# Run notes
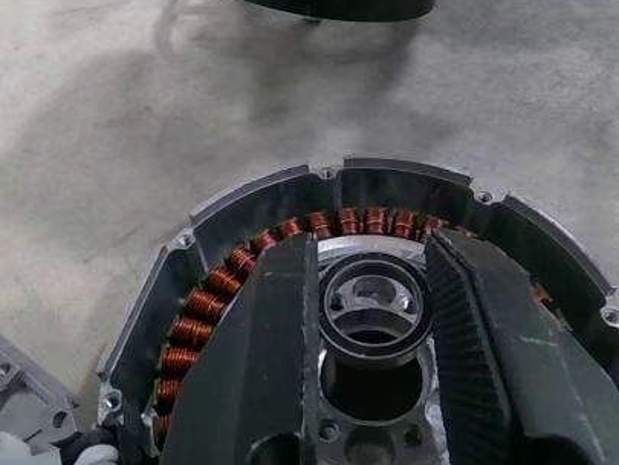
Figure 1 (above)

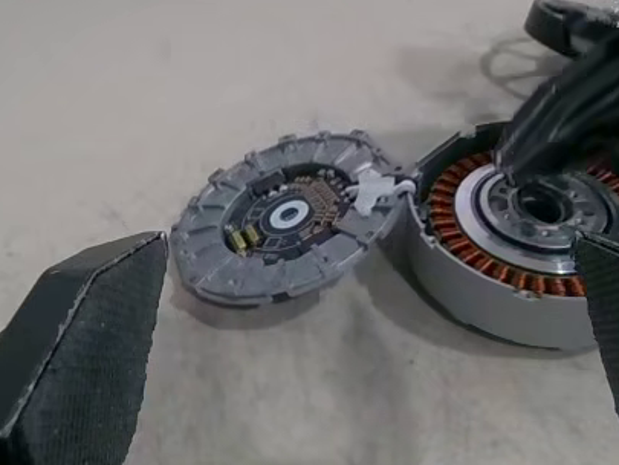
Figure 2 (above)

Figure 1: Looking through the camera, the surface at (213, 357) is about 7.3 cm away.
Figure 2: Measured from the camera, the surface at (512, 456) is 17.1 cm away.
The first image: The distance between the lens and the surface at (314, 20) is 21.1 cm.
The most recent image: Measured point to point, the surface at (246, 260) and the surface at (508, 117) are 16.2 cm apart.
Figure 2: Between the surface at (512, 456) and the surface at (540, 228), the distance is 7.4 cm.
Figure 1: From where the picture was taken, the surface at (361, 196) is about 13.6 cm away.
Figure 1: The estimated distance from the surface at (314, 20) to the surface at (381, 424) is 15.4 cm.
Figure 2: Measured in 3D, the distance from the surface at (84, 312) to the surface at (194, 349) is 13.2 cm.
